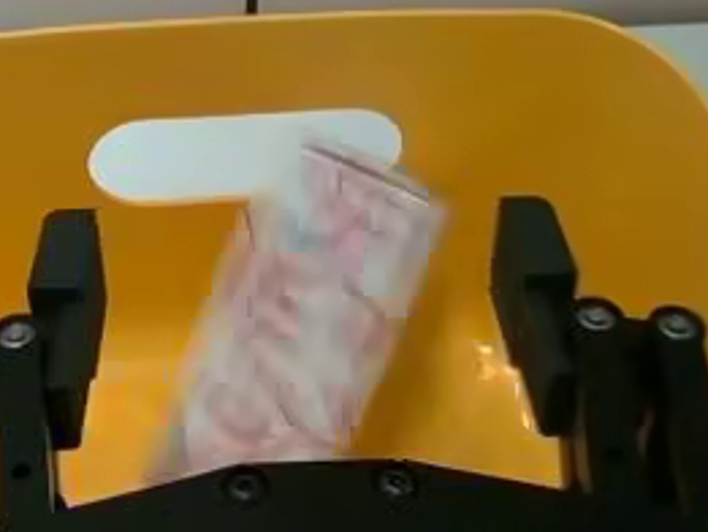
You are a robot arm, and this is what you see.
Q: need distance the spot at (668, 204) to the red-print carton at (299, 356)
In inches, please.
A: around 3.4 inches
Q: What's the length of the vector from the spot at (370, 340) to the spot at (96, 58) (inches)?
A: around 3.3 inches
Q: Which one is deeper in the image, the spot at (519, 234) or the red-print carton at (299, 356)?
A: the red-print carton at (299, 356)
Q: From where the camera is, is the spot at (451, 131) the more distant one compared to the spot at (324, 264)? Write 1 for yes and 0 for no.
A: 1
